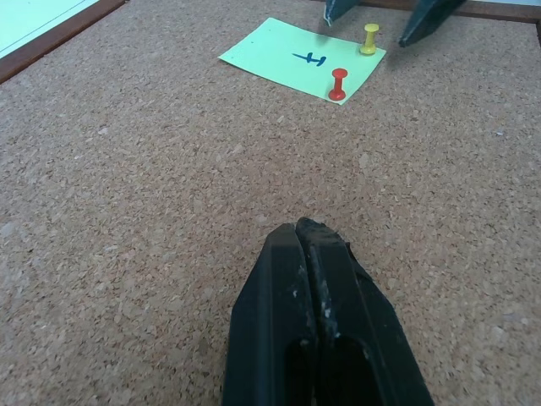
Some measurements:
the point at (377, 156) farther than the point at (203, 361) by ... 4.2 cm
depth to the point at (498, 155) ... 12.5 cm
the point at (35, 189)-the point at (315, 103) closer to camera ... the point at (35, 189)
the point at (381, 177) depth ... 12.0 cm
